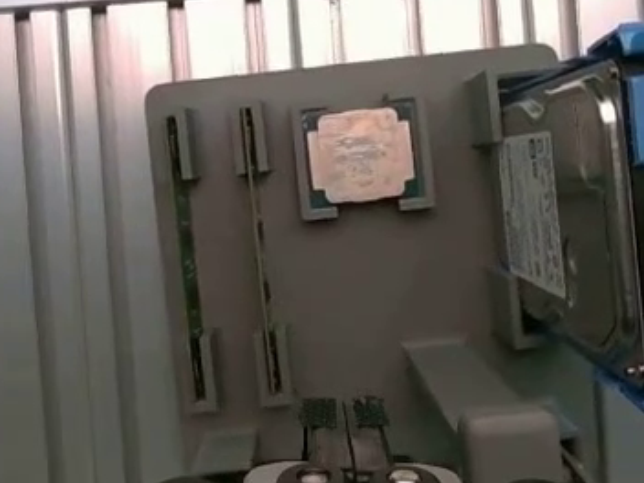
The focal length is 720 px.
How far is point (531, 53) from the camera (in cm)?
36.0
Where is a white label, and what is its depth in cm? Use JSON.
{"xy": [525, 156], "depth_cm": 29.3}
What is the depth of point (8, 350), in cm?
36.9
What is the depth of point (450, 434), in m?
0.248
